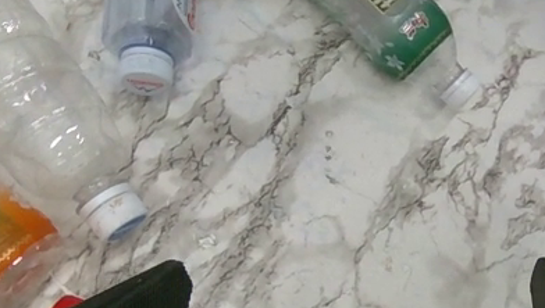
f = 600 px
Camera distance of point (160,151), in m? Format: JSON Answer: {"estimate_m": 0.417}
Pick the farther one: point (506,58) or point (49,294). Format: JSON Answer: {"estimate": "point (506,58)"}
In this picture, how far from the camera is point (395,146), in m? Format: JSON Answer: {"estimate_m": 0.462}
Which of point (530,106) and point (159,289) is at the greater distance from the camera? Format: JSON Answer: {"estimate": "point (530,106)"}
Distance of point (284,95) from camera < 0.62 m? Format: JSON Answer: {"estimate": true}
